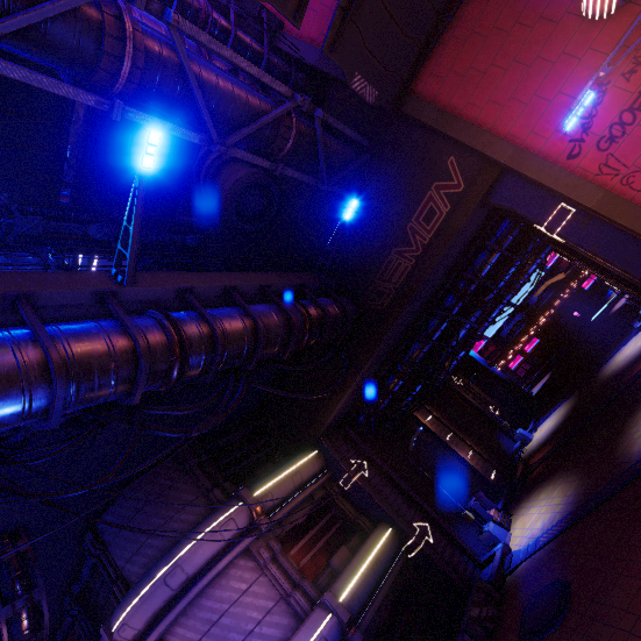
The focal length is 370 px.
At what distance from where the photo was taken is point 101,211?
1385 cm

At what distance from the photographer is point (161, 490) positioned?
14.0m

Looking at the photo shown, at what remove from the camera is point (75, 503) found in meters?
12.6

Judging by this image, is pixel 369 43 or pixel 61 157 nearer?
pixel 369 43

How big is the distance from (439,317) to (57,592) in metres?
20.8

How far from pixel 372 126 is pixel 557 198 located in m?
7.27

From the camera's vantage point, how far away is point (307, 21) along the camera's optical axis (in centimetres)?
1350

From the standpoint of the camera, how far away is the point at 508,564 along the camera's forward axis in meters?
14.3

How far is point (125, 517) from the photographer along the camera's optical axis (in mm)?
13580

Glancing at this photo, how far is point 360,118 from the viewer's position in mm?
15205

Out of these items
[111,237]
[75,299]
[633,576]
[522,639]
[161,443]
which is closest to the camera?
[75,299]

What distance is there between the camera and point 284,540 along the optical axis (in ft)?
47.6

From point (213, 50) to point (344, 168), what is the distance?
6.80 metres

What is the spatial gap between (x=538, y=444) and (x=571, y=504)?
38.2ft

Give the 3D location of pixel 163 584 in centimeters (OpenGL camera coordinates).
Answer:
(-504, -850, -1161)

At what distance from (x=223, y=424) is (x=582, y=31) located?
1805 cm

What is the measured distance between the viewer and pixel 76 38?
672cm

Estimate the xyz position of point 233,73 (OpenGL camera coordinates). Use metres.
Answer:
(-2.73, 7.71, -12.09)

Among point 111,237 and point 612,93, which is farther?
point 111,237

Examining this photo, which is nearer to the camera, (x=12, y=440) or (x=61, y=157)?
(x=12, y=440)

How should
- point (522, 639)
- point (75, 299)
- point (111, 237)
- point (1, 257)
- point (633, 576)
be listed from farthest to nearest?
point (1, 257) → point (111, 237) → point (522, 639) → point (633, 576) → point (75, 299)

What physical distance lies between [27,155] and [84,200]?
2065mm

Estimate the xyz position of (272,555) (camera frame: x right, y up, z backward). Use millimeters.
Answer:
(-1751, -8686, -13344)
